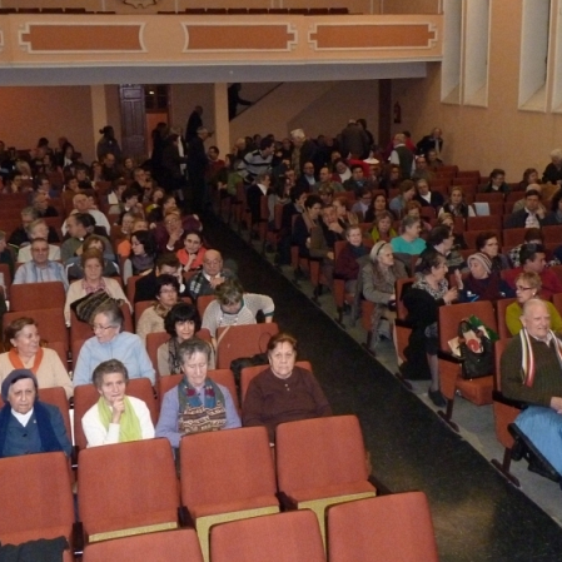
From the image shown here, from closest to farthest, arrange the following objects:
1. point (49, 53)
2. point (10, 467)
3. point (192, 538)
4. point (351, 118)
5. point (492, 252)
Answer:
point (192, 538), point (10, 467), point (492, 252), point (49, 53), point (351, 118)

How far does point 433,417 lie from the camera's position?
16.7 ft

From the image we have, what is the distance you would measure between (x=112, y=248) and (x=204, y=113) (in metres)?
10.1

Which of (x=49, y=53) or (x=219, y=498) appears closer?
(x=219, y=498)

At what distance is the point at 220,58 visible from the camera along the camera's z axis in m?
12.0

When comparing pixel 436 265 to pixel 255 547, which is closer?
pixel 255 547

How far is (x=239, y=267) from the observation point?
9021mm

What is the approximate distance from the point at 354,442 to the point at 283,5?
508 inches

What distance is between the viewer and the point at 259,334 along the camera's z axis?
15.9 feet

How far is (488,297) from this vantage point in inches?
216

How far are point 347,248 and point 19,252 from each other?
275 cm

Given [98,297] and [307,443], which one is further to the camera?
[98,297]

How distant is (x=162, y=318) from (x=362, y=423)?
4.69ft

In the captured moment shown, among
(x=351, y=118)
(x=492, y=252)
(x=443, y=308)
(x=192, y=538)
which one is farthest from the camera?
(x=351, y=118)

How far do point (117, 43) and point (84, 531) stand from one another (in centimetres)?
973

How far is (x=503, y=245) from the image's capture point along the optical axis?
288 inches

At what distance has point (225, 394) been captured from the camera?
391 centimetres

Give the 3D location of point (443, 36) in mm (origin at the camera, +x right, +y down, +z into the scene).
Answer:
(2681, -4022, 12941)

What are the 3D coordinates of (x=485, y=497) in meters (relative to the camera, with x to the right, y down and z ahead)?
(1.07, 1.13, 4.15)

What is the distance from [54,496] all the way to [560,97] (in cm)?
913

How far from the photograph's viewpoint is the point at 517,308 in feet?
16.3

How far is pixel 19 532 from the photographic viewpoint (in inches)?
125

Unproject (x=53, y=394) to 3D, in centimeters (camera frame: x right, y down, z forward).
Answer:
(-110, 55, 385)
